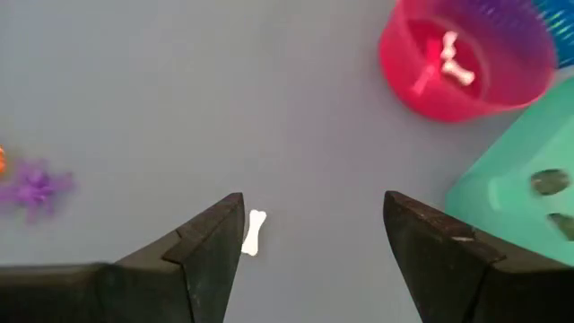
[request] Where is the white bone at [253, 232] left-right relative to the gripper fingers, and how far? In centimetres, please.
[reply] Left 2.9 centimetres.
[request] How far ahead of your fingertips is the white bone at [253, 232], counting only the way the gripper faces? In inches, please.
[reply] Roughly 1.8 inches.
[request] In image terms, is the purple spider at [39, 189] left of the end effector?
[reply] Yes.
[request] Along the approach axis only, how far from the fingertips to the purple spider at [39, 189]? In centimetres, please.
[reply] Roughly 4.0 centimetres.
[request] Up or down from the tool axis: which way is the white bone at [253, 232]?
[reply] Down.
